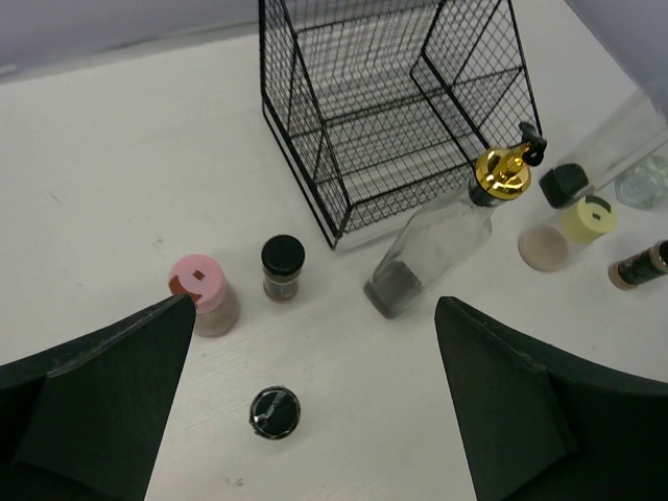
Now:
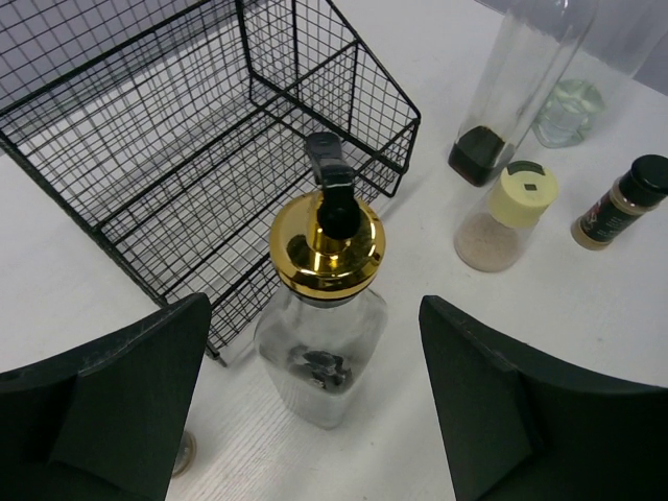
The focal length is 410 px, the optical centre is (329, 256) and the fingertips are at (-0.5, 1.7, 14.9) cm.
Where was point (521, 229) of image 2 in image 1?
[575, 244]
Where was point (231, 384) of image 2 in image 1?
[332, 262]
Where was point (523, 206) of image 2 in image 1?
[586, 226]
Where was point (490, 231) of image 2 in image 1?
[550, 240]
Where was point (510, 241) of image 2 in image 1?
[561, 254]
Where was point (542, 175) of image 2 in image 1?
[608, 212]
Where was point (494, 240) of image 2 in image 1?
[550, 248]
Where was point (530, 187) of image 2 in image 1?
[596, 216]
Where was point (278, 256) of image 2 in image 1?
[482, 162]
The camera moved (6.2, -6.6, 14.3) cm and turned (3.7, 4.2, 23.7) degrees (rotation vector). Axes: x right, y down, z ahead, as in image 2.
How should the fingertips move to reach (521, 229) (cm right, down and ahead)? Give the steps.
Same point in image 1: (575, 244)
Lens distortion: small
With the camera's turn undone = (575, 244) rotated by (-3.7, -4.2, -23.7) degrees = (516, 182)
Disparity in y = 182 − 229 = -47 px
Pixels from centre = 182 − 256 = -74 px
Depth = (focal length × move down − pixels from centre × move ahead) ÷ disparity = (410 × (-6.6) − (-74) × 14.3) ÷ (-47) = (-2706 − (-1058.2)) ÷ (-47) = -1647.8 ÷ (-47) = 35.1 cm
Right of the camera ≈ 16.6 cm
Down from the camera ≈ -2.4 cm
Offset = (right, down, depth) − fingertips = (16.6, -2.4, 35.1) − (-0.5, 1.7, 14.9) = (17.1, -4.1, 20.2) cm
Between the fingers? no
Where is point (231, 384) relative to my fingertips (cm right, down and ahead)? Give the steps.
Same point in image 1: (332, 262)
Lens distortion: small
With the camera's turn undone = (332, 262) rotated by (-3.7, -4.2, -23.7) degrees = (310, 292)
Disparity in y = 292 − 384 = -92 px
Pixels from centre = 292 − 256 = 36 px
Depth = (focal length × move down − pixels from centre × move ahead) ÷ disparity = (410 × (-6.6) − 36 × 14.3) ÷ (-92) = (-2706 − 514.8) ÷ (-92) = -3220.8 ÷ (-92) = 35.0 cm
Right of the camera ≈ -8.5 cm
Down from the camera ≈ 11.0 cm
Offset = (right, down, depth) − fingertips = (-8.5, 11.0, 35.0) − (-0.5, 1.7, 14.9) = (-8.0, 9.3, 20.1) cm
Between the fingers? no
